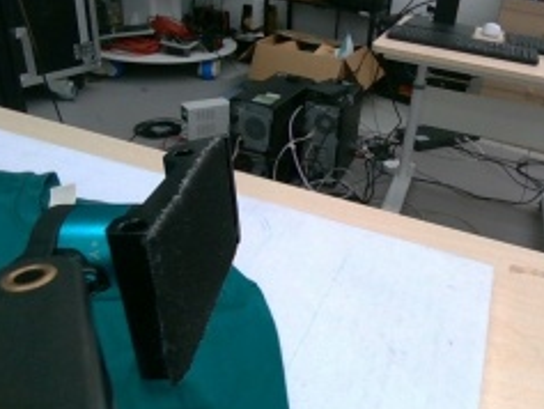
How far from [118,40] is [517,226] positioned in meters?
2.323

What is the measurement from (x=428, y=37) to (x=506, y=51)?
0.739 ft

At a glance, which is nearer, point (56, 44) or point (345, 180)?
point (345, 180)

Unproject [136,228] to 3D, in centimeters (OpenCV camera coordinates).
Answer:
(-2.1, 0.4, 8.2)

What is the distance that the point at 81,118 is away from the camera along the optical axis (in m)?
2.396

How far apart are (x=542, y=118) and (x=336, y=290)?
1.616 meters

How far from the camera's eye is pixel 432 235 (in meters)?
0.494

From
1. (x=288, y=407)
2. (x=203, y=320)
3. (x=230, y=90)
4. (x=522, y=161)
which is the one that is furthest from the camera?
(x=230, y=90)

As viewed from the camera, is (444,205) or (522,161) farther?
(522,161)

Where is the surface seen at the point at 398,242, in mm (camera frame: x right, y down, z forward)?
(118, 35, 453)

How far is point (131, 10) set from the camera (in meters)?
3.009

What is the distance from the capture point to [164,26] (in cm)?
297.1

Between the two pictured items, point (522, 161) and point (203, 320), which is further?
point (522, 161)

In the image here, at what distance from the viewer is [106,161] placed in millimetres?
568

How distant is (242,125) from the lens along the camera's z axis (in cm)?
176.3

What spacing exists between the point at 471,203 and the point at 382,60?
50.66 inches

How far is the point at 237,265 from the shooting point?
419mm

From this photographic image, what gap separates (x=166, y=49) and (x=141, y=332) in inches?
119.31

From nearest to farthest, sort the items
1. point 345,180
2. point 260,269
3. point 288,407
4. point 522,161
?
point 288,407 < point 260,269 < point 345,180 < point 522,161

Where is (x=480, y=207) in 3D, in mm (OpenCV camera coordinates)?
(818, 14, 1855)

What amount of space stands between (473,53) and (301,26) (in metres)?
2.170

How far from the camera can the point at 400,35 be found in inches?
54.53

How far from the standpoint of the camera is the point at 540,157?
2.318 metres
